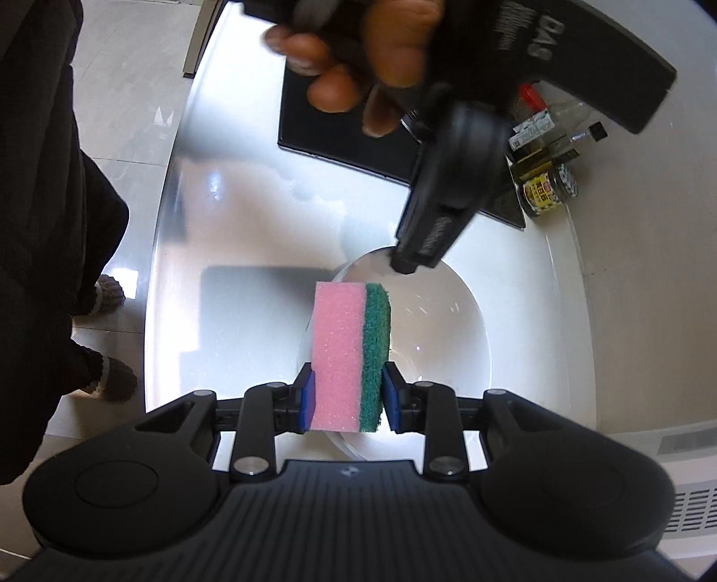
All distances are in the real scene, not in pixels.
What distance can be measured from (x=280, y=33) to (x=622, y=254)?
1.911ft

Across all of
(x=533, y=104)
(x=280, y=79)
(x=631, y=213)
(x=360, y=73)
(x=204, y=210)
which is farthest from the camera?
(x=533, y=104)

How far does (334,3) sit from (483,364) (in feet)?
0.829

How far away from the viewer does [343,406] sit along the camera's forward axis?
0.132m

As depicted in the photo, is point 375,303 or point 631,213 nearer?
point 375,303

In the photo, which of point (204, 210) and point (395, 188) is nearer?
point (204, 210)

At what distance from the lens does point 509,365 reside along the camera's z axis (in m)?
0.401

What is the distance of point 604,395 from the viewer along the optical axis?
42.7 cm

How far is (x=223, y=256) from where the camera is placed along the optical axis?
25.1 cm

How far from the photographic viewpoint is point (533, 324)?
17.91 inches

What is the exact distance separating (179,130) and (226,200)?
8.7 cm

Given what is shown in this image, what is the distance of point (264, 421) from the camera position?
7.6cm

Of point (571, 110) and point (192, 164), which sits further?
point (571, 110)

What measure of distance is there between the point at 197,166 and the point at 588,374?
2.077 ft

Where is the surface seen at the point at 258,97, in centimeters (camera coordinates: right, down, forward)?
(-9.6, -20.3, 30.1)

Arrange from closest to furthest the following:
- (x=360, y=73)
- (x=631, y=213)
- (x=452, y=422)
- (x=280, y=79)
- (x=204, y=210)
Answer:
(x=452, y=422) < (x=360, y=73) < (x=204, y=210) < (x=280, y=79) < (x=631, y=213)

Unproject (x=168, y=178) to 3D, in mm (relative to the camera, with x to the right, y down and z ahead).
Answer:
(-150, -92, 238)

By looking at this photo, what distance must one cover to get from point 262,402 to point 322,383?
0.163ft

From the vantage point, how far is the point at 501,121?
0.300 ft

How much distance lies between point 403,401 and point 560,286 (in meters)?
0.557

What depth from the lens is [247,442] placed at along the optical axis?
66 mm

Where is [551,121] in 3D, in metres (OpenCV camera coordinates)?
(0.348, -0.291, 0.443)

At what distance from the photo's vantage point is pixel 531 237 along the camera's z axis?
513 mm
